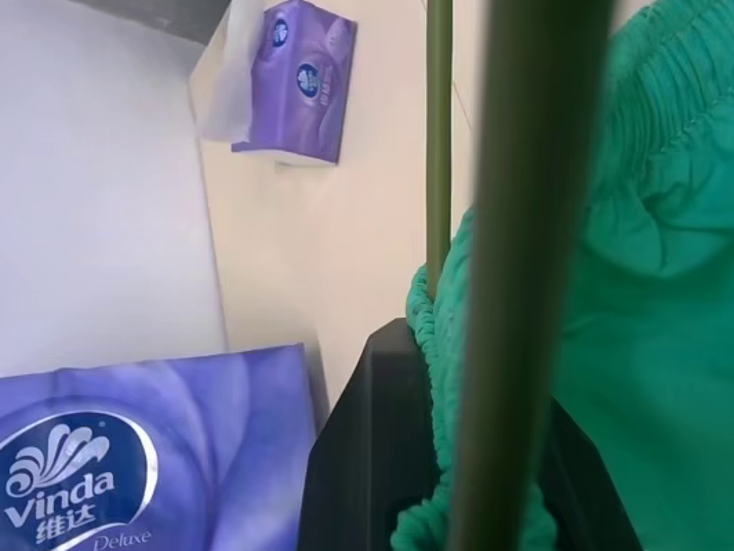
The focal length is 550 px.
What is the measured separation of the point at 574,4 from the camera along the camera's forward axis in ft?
0.145

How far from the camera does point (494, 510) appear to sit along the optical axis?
0.060 meters

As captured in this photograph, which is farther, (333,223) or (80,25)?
(80,25)

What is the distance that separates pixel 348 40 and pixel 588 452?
1.441 feet

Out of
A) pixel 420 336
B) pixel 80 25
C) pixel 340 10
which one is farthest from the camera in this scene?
pixel 80 25

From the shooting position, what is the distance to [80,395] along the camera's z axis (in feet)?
1.319

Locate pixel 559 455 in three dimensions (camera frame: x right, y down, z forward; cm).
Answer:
(2.4, 2.3, 6.7)

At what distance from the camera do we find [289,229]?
0.533 m

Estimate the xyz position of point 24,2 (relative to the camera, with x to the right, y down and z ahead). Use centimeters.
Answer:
(-41.1, -32.8, 66.4)

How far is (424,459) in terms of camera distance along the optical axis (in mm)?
67

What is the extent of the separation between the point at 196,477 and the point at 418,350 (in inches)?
14.39

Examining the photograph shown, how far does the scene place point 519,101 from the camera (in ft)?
0.155

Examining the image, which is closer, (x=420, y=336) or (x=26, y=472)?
(x=420, y=336)

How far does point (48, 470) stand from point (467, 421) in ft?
1.354

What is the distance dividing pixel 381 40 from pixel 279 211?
0.656ft

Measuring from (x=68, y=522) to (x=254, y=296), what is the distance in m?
0.281

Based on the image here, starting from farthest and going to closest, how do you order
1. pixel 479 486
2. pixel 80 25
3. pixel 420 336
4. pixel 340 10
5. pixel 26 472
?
pixel 80 25
pixel 340 10
pixel 26 472
pixel 420 336
pixel 479 486

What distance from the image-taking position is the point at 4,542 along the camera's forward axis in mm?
359

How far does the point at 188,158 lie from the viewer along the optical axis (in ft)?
2.258

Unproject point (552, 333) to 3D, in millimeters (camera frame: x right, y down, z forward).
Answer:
(19, 6, 55)

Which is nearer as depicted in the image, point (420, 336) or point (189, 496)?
point (420, 336)

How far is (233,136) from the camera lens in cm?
45.3

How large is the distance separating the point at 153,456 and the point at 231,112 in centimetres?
27.2
